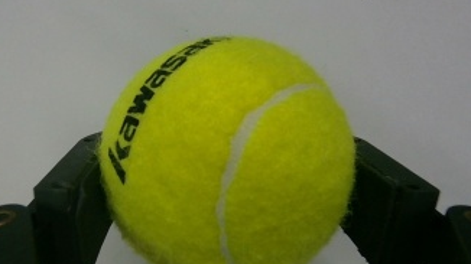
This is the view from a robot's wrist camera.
I need the width of the tennis ball. No need to be exact.
~6 centimetres
